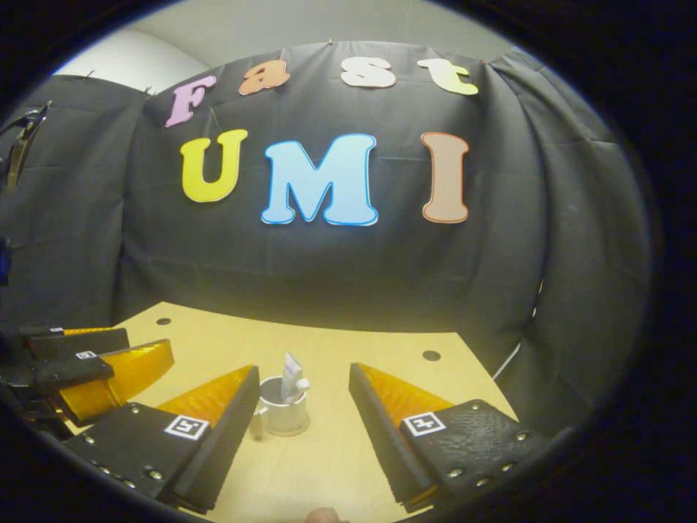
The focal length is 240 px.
Input: does the cup at (x=284, y=414) exceed 19 centimeters in distance from the camera
Return a boolean.
Output: True
Input: How far back from the lens is the spot at pixel (x=397, y=163)? Answer in a sentence.
Output: The z-distance from the camera to the spot at pixel (x=397, y=163) is 61.5 centimeters.
Input: Please tell me the depth of the spot at pixel (x=364, y=205) as seen from the camera. Answer in a sentence.
Output: Along the camera's viewing axis, the spot at pixel (x=364, y=205) is 62.3 centimeters out.
Input: What distance is the spot at pixel (x=404, y=192) from the camera at? Answer in a sentence.
Output: The spot at pixel (x=404, y=192) lies at roughly 62.2 centimeters from the camera.
Input: Depth estimate for the spot at pixel (x=337, y=165), please. Answer in a sentence.
Output: The spot at pixel (x=337, y=165) lies at roughly 62.2 centimeters from the camera.
Input: If I'm looking through this camera, how far away is the spot at pixel (x=187, y=227)? Answer in a sentence.
Output: The spot at pixel (x=187, y=227) appears at a camera distance of 71.1 centimeters.
